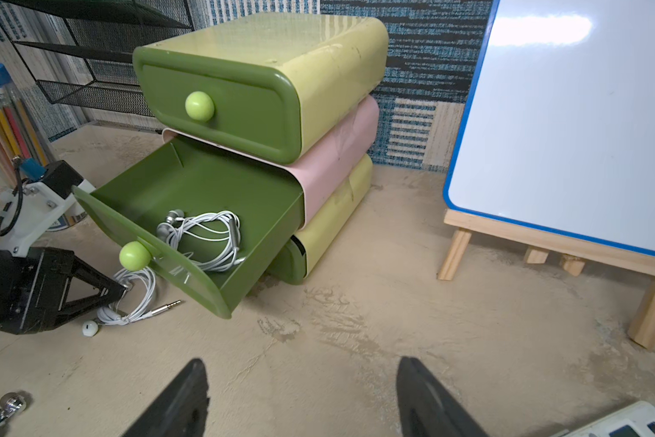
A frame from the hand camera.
Which of the two, the round knob at x=199, y=105 or the green drawer at x=193, y=177, is closer to the gripper's fingertips right now?
[a] the round knob
[b] the green drawer
a

Looking at this photo, which direction (right or left) should the gripper shift to avoid the light-green knob at x=134, y=255?
[a] left
[b] right
b

In the image, should the light-green knob at x=134, y=255 move up or down to reach the green drawer at x=193, y=177?
[a] down
[b] up
b

